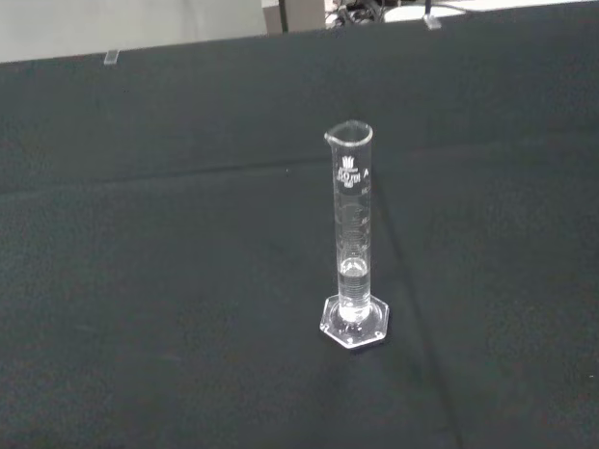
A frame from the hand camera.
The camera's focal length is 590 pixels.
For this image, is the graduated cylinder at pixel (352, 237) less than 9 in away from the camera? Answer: No.
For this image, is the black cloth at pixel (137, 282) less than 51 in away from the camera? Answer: Yes.
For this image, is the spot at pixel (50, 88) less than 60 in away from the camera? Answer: Yes.
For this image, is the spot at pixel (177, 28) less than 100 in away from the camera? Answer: Yes.
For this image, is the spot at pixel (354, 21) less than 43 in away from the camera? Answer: No.
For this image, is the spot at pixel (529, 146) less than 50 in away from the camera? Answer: Yes.
